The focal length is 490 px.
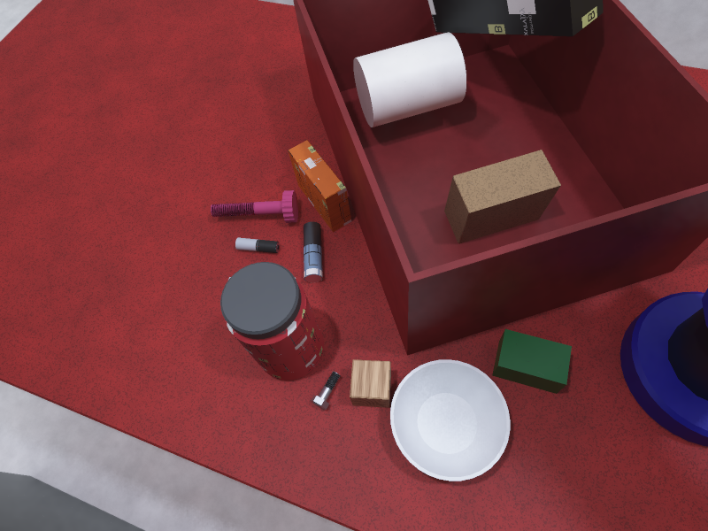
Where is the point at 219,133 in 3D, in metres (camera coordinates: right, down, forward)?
(-0.188, -0.185, 0.681)

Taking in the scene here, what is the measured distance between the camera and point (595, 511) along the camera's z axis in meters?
0.424

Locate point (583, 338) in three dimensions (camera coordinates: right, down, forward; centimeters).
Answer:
(23.4, 7.4, 49.8)

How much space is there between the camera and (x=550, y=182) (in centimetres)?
49.7

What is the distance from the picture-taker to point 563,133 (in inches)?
24.52

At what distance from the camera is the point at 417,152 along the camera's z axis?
62.9 centimetres

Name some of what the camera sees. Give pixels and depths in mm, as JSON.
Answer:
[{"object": "mug", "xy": [410, 79], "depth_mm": 551}, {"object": "bolt", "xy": [326, 391], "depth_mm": 483}, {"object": "jar", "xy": [273, 319], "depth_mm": 392}, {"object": "box", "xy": [320, 185], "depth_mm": 535}]

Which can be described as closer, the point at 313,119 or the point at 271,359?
the point at 271,359

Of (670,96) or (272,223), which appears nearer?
(670,96)

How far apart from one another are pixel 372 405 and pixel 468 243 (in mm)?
213

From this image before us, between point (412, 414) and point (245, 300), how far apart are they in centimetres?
19.8

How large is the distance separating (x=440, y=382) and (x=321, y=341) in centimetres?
12.5

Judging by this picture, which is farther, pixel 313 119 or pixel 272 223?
pixel 313 119

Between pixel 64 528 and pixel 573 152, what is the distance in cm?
100.6

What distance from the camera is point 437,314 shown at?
1.410ft

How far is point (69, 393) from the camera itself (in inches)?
20.42

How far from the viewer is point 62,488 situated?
1153 millimetres

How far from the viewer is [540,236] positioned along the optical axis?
365mm
